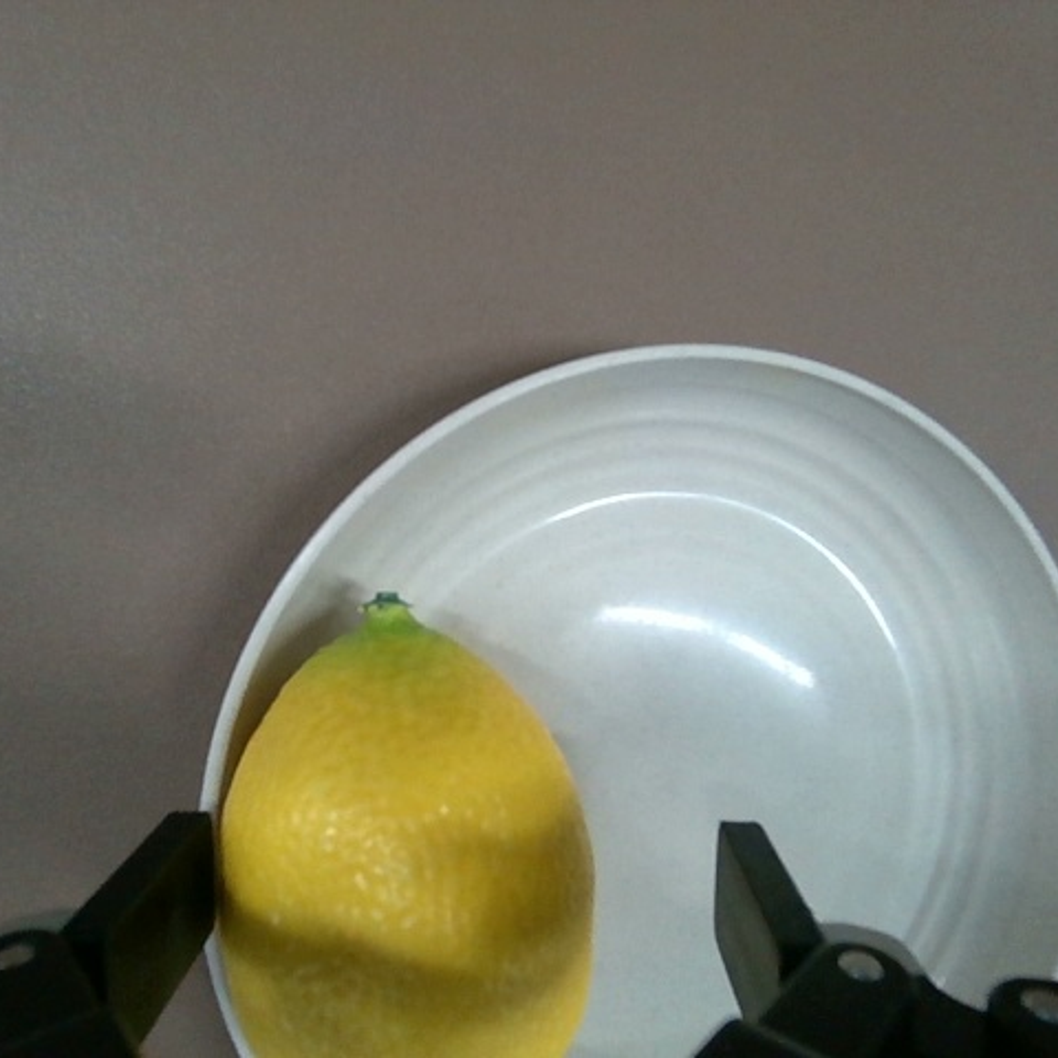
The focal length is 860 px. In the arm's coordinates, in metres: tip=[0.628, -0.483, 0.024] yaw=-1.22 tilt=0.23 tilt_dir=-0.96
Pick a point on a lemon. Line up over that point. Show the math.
Lemon: at (408, 854)
Going straight down, the gripper lands at: (466, 861)
Offset right in the picture ≈ -0.014 m
Offset up in the picture ≈ 0.015 m
Picture right, in the arm's axes = (cos(yaw), sin(yaw)) = (cos(-1.22), sin(-1.22)) = (0.344, -0.939)
Picture up, in the arm's axes = (-sin(yaw), cos(yaw)) = (0.939, 0.344)
Move = offset right · picture right + offset up · picture up = -0.014 · (0.344, -0.939) + 0.015 · (0.939, 0.344) = (0.009, 0.018) m
New position = tip + move = (0.628, -0.483) + (0.009, 0.018) = (0.637, -0.465) m
Distance to move = √(0.009² + 0.018²) = 0.02012 m
Lined up before the move (within 0.02 m)? 0.02012 ≥ 0.02, so no
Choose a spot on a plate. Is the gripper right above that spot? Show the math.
Plate: at (770, 605)
Going straight down, the gripper lands at: (466, 861)
Offset right in the picture ≈ 0.071 m
Offset up in the picture ≈ 0.045 m
Picture right, in the arm's axes = (cos(yaw), sin(yaw)) = (cos(-1.22), sin(-1.22)) = (0.344, -0.939)
Picture up, in the arm's axes = (-sin(yaw), cos(yaw)) = (0.939, 0.344)
Move = offset right · picture right + offset up · picture up = 0.071 · (0.344, -0.939) + 0.045 · (0.939, 0.344) = (0.067, -0.051) m
New position = tip + move = (0.628, -0.483) + (0.067, -0.051) = (0.695, -0.534) m
Distance to move = √(0.067² + (-0.051)²) = 0.084 m
Lined up (within 0.02 m)? 0.084 ≥ 0.02, so no
